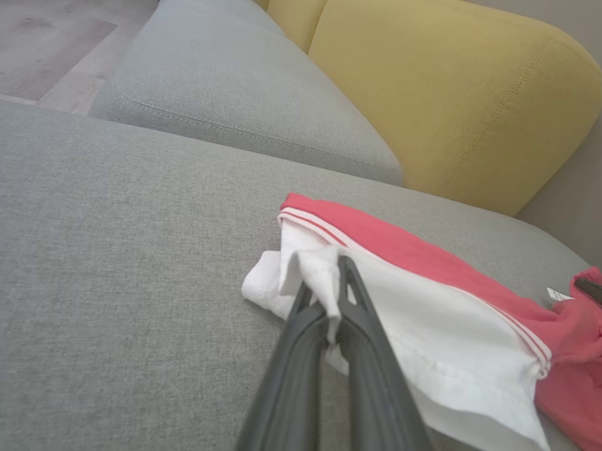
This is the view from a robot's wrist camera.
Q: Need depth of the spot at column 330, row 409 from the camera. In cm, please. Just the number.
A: 14.3
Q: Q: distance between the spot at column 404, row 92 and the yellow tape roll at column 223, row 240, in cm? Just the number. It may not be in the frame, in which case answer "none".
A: none
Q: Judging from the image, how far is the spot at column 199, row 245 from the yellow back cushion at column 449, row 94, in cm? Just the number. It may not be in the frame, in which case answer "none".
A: 62.3
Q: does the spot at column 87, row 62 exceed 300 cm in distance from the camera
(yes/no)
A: No.
